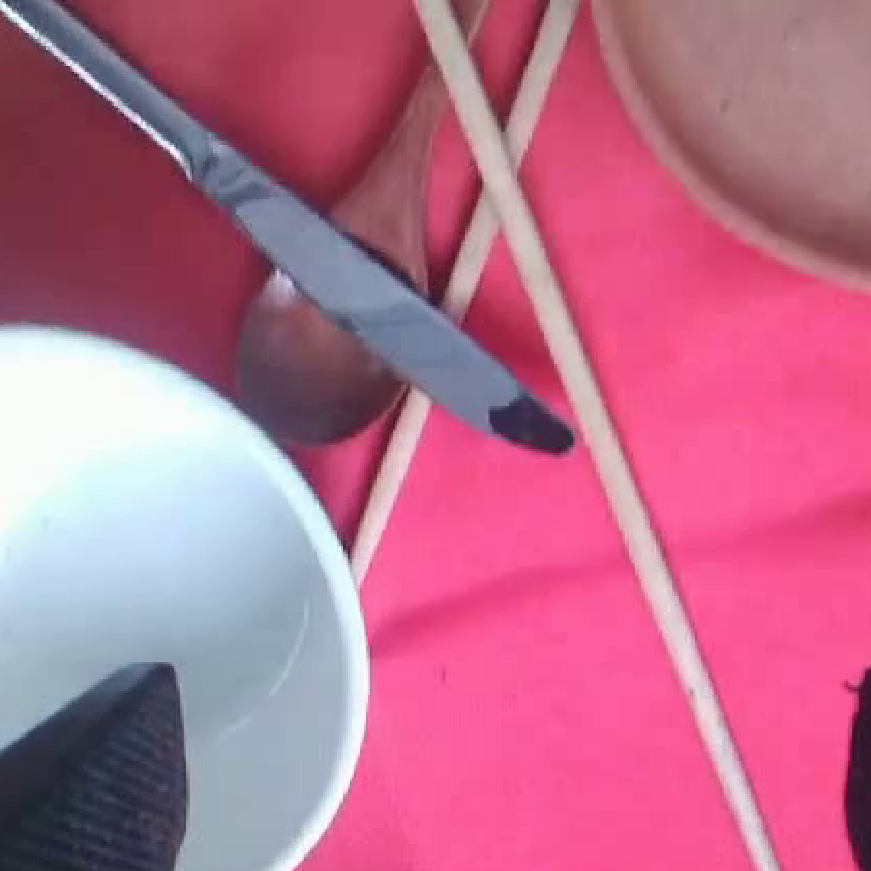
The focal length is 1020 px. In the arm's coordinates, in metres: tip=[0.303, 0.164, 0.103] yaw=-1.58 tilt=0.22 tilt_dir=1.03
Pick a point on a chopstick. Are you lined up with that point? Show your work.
Chopstick: at (605, 452)
Where the gripper would land: (598, 477)
Error right in the image ≈ 0.002 m
Error up in the image ≈ 0.006 m
Image right, in the arm's axes = (cos(yaw), sin(yaw)) = (cos(-1.58), sin(-1.58)) = (-0.009, -1.000)
Image up, in the arm's axes = (-sin(yaw), cos(yaw)) = (1.000, -0.009)
Move = error right · image right + error up · image up = 0.002 · (-0.009, -1.000) + 0.006 · (1.000, -0.009) = (0.006, -0.002) m
Goal = tip + move = (0.303, 0.164) + (0.006, -0.002) = (0.309, 0.162) m
Distance to move = √(0.006² + (-0.002)²) = 0.006 m
Lined up (within 0.02 m)? 0.006 < 0.02, so yes
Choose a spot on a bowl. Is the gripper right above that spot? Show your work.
Bowl: at (42, 580)
Where the gripper would land: (598, 477)
Error right in the image ≈ -0.129 m
Error up in the image ≈ -0.031 m
Image right, in the arm's axes = (cos(yaw), sin(yaw)) = (cos(-1.58), sin(-1.58)) = (-0.009, -1.000)
Image up, in the arm's axes = (-sin(yaw), cos(yaw)) = (1.000, -0.009)
Move = error right · image right + error up · image up = -0.129 · (-0.009, -1.000) + (-0.031) · (1.000, -0.009) = (-0.030, 0.129) m
Goal = tip + move = (0.303, 0.164) + (-0.030, 0.129) = (0.273, 0.293) m
Distance to move = √((-0.030)² + 0.129²) = 0.132 m
Lined up (within 0.02 m)? 0.132 ≥ 0.02, so no
